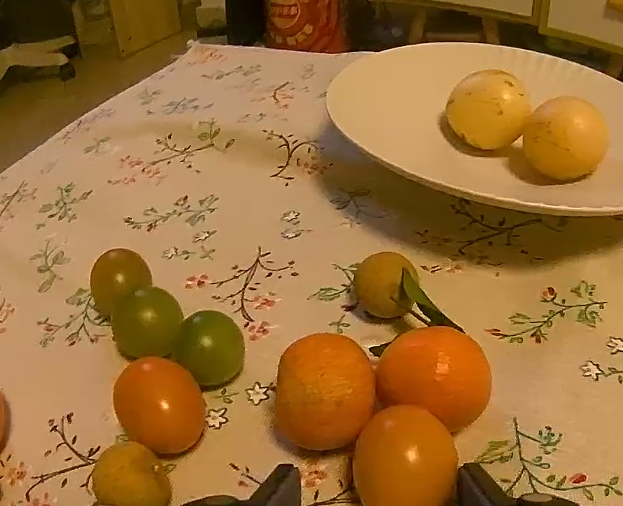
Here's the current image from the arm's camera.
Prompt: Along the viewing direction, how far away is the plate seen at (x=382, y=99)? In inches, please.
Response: 12.6 inches

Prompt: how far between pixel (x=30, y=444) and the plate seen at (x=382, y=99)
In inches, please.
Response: 10.4 inches

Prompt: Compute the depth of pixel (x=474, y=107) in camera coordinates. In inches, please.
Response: 11.5 inches

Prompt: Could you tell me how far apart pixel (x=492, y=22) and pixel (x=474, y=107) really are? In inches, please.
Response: 37.1 inches

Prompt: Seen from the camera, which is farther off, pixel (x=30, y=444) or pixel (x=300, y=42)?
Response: pixel (x=300, y=42)

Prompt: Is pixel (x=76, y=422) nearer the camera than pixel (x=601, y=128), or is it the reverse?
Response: pixel (x=76, y=422)

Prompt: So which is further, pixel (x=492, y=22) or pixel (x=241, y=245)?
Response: pixel (x=492, y=22)

